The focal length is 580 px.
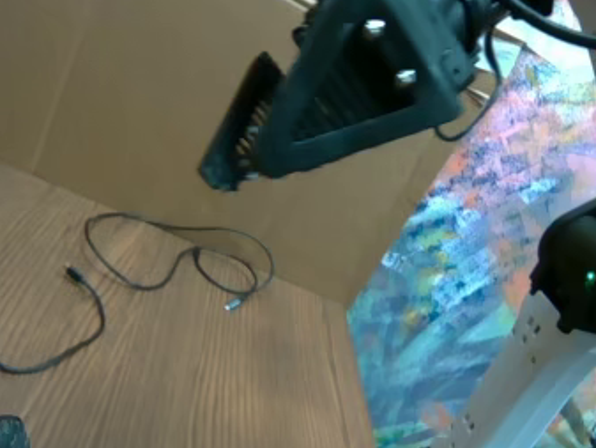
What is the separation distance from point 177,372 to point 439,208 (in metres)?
0.559

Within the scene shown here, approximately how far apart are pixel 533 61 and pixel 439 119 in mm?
807

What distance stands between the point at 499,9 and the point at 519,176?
31.05 inches

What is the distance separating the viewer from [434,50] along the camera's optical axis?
0.213 m

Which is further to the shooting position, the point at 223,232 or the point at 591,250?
the point at 223,232

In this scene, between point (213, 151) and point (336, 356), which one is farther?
point (336, 356)

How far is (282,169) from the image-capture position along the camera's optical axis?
8.35 inches

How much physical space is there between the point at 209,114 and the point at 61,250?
0.303 meters

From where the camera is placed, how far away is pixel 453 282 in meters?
1.100

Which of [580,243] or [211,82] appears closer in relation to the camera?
[580,243]

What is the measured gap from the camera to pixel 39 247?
0.788m

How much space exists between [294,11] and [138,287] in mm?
459

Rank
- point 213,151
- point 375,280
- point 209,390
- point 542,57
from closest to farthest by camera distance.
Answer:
point 213,151
point 209,390
point 542,57
point 375,280

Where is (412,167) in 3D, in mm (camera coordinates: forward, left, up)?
(974, -196, 95)

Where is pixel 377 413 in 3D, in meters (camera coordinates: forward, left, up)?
(1.226, -0.173, -0.411)

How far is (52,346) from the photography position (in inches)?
25.33

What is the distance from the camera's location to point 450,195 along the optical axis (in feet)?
3.344

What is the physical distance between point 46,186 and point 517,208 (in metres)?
0.806

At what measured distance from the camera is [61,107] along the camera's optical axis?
35.15 inches

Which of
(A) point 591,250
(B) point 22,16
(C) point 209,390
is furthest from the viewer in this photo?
(B) point 22,16

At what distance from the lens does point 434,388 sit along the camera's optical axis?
120.9 centimetres

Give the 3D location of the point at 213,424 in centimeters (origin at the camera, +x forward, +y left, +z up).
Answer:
(65.7, 9.7, -23.1)

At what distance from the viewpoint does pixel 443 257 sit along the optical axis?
1.075m
